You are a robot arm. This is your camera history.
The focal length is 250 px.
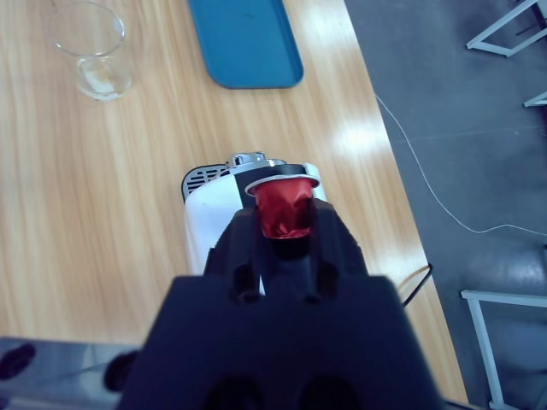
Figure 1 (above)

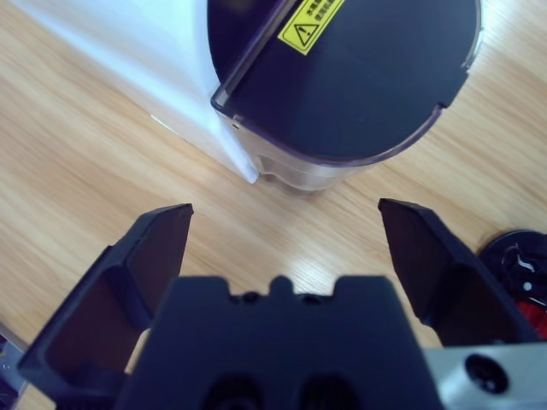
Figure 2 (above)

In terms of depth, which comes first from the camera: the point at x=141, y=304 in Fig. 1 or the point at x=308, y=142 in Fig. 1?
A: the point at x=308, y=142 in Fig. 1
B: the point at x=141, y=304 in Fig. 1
B
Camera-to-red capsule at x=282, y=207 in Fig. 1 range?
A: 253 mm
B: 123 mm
B
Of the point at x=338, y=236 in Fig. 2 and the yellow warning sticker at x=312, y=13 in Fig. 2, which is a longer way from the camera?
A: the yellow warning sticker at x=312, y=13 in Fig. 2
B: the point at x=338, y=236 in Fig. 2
B
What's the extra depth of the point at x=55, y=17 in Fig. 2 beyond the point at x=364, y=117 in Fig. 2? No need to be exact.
20 mm.
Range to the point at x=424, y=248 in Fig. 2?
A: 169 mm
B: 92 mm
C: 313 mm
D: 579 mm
B
